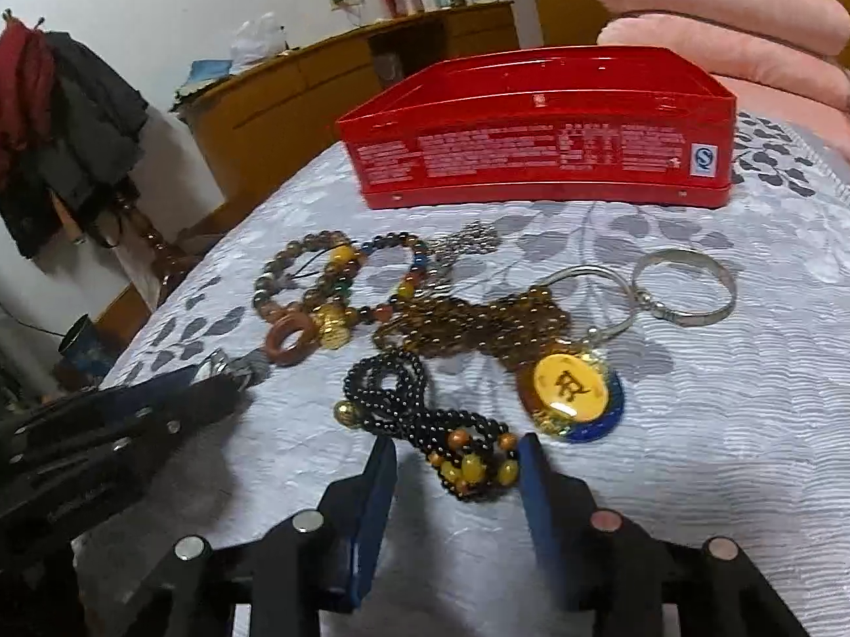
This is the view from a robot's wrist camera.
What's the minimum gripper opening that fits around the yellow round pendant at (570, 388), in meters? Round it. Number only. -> 0.03
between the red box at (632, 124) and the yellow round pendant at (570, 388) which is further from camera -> red box
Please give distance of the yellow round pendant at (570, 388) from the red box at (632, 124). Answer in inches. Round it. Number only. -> 6
